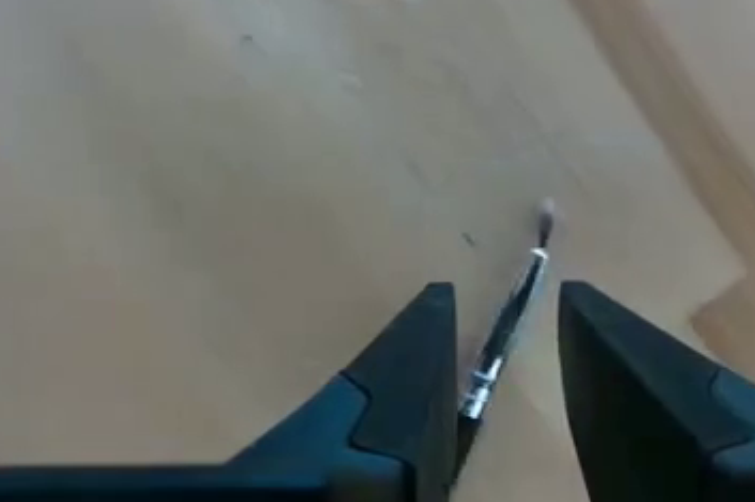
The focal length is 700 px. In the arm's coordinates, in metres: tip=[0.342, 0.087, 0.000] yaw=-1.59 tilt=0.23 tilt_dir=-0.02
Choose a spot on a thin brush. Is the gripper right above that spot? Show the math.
Thin brush: at (518, 291)
Where the gripper would land: (513, 292)
Error right in the image ~ 0.001 m
Error up in the image ~ 0.001 m
Image right, in the arm's axes = (cos(yaw), sin(yaw)) = (cos(-1.59), sin(-1.59)) = (-0.019, -1.000)
Image up, in the arm's axes = (-sin(yaw), cos(yaw)) = (1.000, -0.019)
Move = error right * image right + error up * image up = 0.001 * (-0.019, -1.000) + 0.001 * (1.000, -0.019) = (0.001, -0.001) m
Goal = tip + move = (0.342, 0.087) + (0.001, -0.001) = (0.343, 0.086) m
Length of the move = sqrt(0.001**2 + (-0.001)**2) = 0.001 m
Lined up (within 0.02 m)? 0.001 < 0.02, so yes
